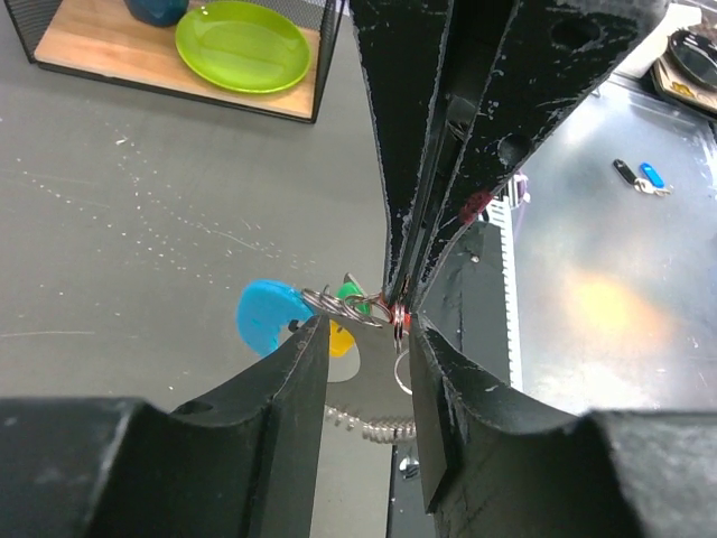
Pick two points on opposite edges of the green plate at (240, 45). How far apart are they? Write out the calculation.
Physical size ≈ 14.9 cm
Edges: (177, 47), (308, 47)
Size in pixels = 308 - 177 = 131 px
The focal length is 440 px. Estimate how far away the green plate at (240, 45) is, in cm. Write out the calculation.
Distance = focal length * physical size / size in pixels = 440 * 14.9 / 131 = 50.0 cm
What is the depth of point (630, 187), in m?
0.629
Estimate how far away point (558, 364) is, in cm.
46.1
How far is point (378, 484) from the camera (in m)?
0.363
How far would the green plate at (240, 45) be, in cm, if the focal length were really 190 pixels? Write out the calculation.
Distance = focal length * physical size / size in pixels = 190 * 14.9 / 131 = 21.6 cm
